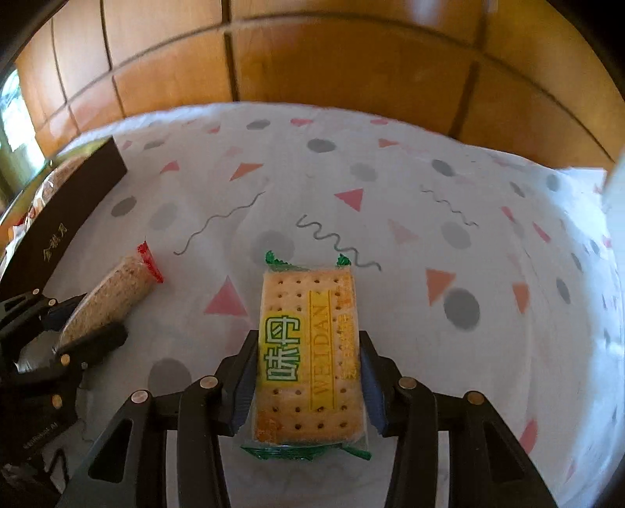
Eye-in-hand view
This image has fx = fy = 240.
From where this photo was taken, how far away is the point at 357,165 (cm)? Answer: Approximately 21.0 centimeters.
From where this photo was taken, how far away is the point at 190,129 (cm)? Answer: Approximately 26.5 centimeters.
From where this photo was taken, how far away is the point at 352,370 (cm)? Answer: Approximately 9.2 centimeters.
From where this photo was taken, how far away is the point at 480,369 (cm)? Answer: Approximately 10.9 centimeters.
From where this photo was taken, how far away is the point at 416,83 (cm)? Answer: Approximately 24.1 centimeters.
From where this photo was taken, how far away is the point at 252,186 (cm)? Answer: Approximately 19.1 centimeters.
